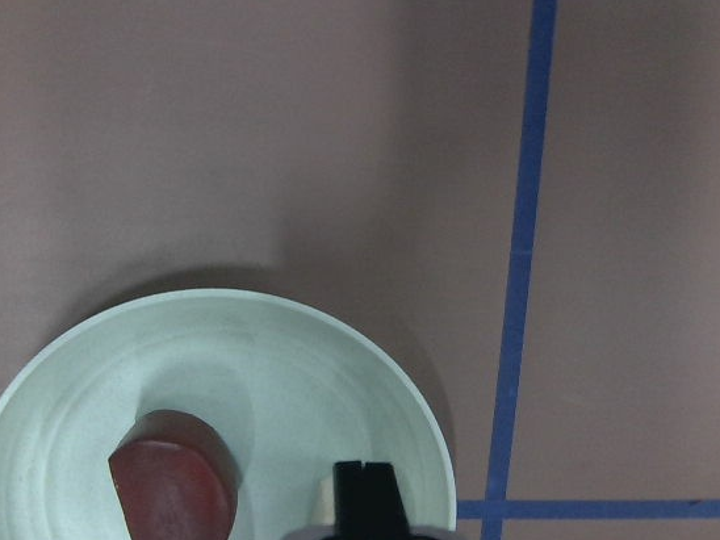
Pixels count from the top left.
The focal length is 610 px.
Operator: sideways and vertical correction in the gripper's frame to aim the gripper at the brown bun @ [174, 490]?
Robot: 6.6 centimetres to the left, 2.9 centimetres down
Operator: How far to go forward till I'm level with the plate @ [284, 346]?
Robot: 10.1 centimetres
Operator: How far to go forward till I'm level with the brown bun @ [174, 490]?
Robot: 6.8 centimetres
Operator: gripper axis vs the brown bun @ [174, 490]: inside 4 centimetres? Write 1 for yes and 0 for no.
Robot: 0
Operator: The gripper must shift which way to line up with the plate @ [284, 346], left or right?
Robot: Left
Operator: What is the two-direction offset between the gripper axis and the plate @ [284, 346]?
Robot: 2.6 centimetres to the left, 2.0 centimetres up
